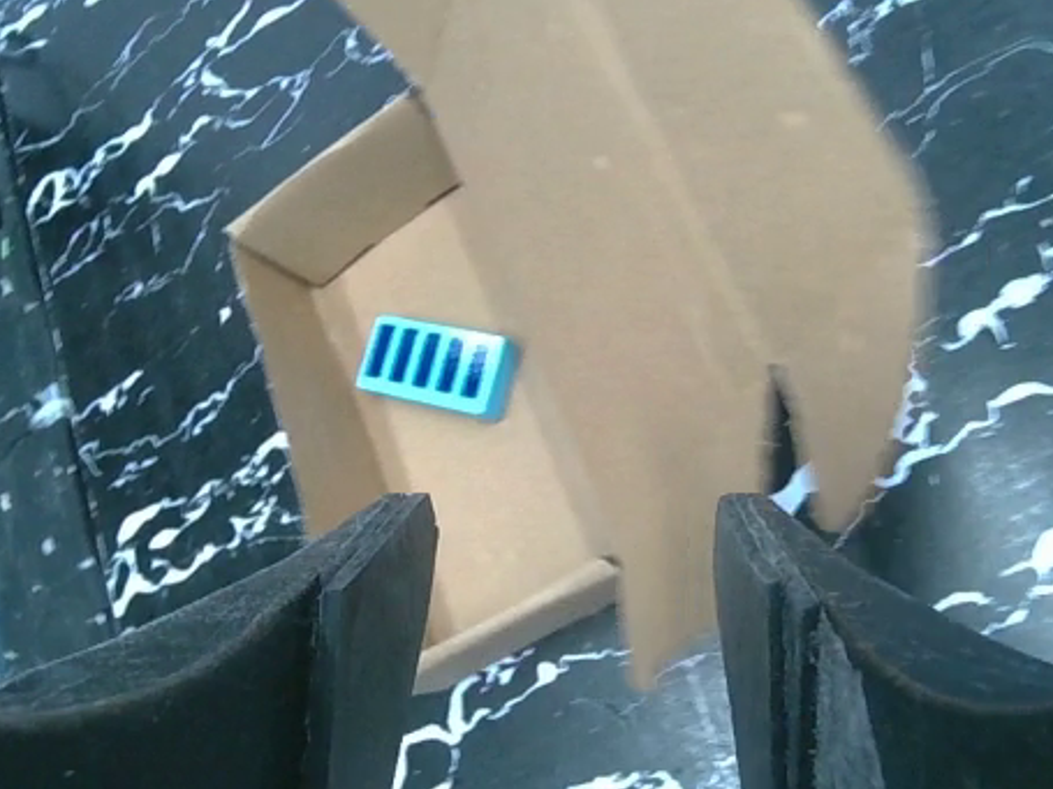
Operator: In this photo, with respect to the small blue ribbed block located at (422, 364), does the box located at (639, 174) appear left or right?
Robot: right
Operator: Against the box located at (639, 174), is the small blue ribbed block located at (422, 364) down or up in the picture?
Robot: down
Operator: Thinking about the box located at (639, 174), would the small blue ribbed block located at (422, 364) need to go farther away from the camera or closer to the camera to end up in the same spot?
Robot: closer
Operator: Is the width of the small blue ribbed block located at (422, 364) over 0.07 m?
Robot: no
